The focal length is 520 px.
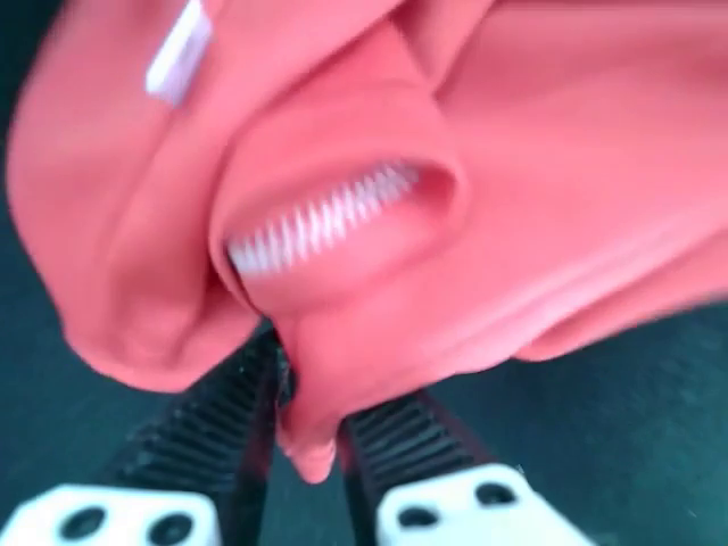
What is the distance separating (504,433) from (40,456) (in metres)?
0.186

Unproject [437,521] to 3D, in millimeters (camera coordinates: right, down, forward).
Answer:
(12, 37, 75)

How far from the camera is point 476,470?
8.2cm

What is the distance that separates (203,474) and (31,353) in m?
0.155

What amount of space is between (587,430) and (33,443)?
218 millimetres

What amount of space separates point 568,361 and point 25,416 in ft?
0.693

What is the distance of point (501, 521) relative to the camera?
7.2 centimetres

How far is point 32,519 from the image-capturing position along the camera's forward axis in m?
0.069

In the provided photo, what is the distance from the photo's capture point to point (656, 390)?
192mm

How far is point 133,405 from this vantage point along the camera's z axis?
202mm

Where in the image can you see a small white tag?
(180, 51)

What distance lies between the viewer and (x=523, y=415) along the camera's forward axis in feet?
0.645

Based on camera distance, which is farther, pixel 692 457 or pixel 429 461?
pixel 692 457

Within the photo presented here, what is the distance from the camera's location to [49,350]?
0.653 feet

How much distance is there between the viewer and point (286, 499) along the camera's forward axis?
0.683 ft

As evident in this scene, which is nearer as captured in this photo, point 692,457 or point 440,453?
point 440,453

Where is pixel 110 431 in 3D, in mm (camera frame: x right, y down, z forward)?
(-95, 65, 206)
